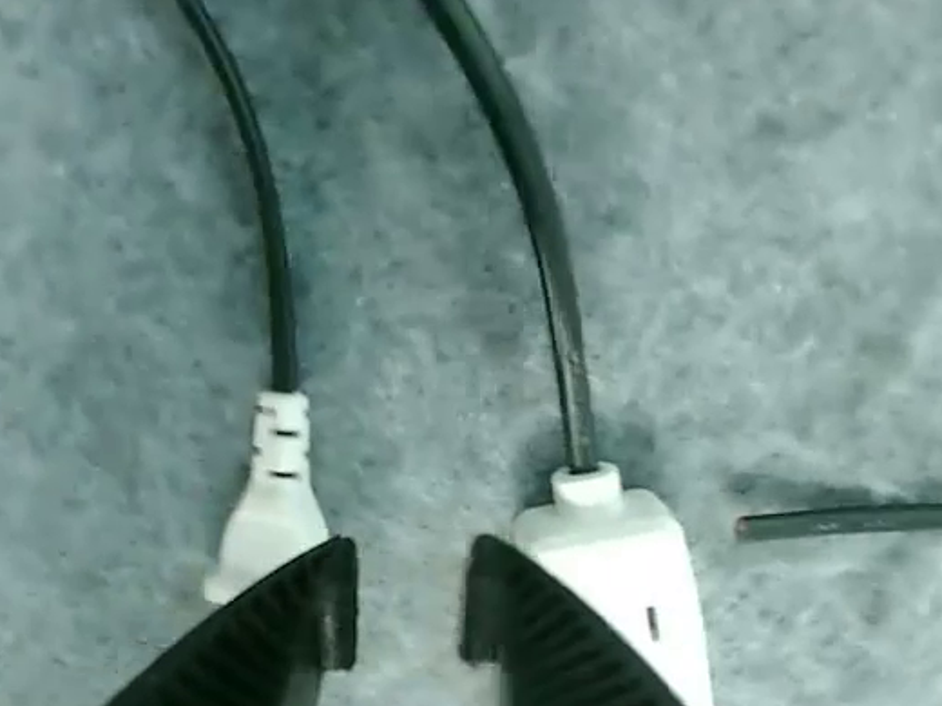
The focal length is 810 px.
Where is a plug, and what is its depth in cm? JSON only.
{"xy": [276, 522], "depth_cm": 15.0}
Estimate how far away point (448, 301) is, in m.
0.142
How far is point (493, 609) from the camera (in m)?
0.110
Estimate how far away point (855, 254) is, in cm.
14.3
